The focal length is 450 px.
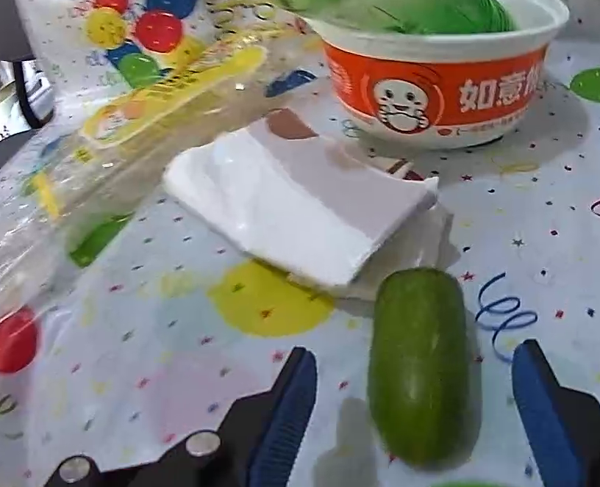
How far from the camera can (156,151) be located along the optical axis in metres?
0.239

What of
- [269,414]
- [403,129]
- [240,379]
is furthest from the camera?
[403,129]

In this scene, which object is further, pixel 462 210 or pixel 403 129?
pixel 403 129

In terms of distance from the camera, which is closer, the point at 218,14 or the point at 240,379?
the point at 240,379

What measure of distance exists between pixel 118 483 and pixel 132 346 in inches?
4.28

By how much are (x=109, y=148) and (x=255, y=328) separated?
0.138 metres

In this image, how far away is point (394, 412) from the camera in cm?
11.7

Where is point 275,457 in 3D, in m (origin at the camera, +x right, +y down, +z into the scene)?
(-0.006, 0.041, 0.081)

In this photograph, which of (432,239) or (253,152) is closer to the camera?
(432,239)

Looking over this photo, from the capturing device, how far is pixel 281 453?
85 millimetres

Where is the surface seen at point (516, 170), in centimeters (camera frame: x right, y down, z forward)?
(10.8, -3.8, 20.8)

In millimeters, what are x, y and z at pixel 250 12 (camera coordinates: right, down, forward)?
(-49, -185, 335)

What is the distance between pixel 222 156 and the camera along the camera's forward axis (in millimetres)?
222

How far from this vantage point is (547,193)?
190 mm

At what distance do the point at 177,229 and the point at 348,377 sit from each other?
11.5cm

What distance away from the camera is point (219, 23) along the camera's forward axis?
0.344 metres

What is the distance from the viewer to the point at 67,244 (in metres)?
0.236

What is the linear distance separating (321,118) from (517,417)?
0.210 m

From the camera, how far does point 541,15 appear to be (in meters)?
0.205

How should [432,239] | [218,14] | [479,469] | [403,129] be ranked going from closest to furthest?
[479,469], [432,239], [403,129], [218,14]

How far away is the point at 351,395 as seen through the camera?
0.145 m

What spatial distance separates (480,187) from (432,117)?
4.1 centimetres

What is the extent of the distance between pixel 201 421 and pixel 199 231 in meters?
0.094
